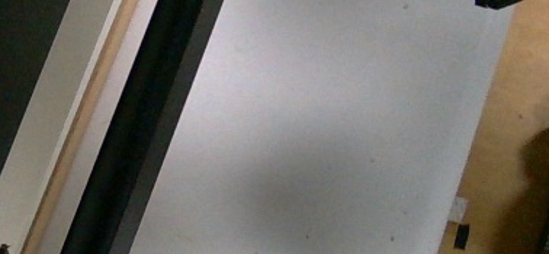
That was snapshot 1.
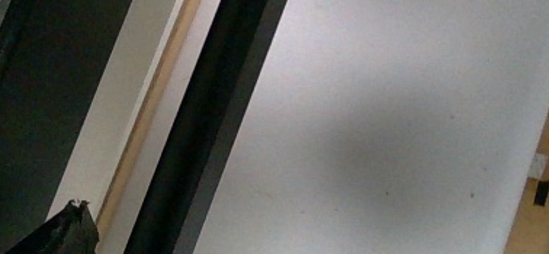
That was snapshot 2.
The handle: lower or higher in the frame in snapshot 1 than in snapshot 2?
Lower
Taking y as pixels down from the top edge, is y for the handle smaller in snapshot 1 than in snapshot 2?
No
